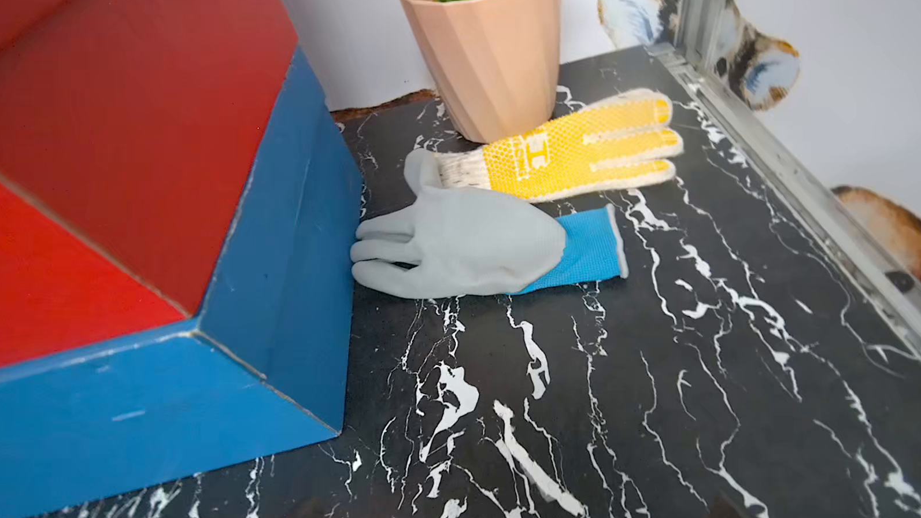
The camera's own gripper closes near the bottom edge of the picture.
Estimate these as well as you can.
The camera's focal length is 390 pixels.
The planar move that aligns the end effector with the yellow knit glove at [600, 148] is 6.9 cm right and 4.0 cm up.
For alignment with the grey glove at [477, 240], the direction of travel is left.
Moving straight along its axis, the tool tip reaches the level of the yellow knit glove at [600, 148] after 29.5 cm.
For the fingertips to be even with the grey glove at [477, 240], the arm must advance 20.5 cm.
